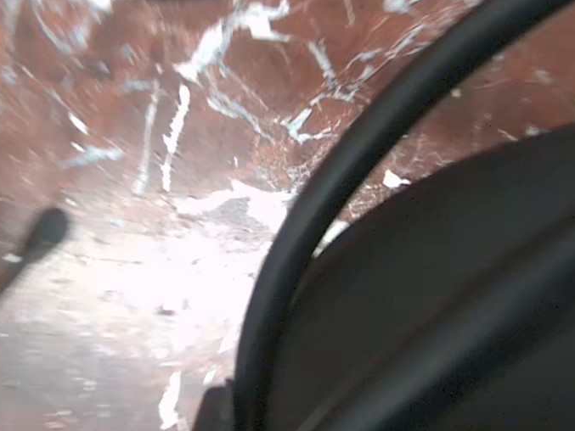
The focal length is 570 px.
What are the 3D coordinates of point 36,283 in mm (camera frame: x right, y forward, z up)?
(-92, 211, -22)

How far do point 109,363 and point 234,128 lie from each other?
9.8 cm

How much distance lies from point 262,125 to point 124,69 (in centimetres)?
5.0

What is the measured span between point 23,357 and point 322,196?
18.3cm

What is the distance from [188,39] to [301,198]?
118 millimetres

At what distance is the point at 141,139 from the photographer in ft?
0.639

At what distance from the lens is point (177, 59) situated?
0.608 feet

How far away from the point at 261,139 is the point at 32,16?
0.085m

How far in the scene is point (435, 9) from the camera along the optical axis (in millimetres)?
188

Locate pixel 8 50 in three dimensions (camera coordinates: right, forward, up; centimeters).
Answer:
(-9.3, 17.9, 5.1)

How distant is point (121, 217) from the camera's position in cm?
20.5

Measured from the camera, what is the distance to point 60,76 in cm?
18.4

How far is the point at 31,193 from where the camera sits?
0.198m

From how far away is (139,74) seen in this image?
186 millimetres

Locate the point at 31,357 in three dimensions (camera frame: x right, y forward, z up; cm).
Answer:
(-9.7, 22.3, -4.8)

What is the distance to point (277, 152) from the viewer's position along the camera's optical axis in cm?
20.2

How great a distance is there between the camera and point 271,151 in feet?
0.660

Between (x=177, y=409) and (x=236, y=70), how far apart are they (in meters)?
0.127
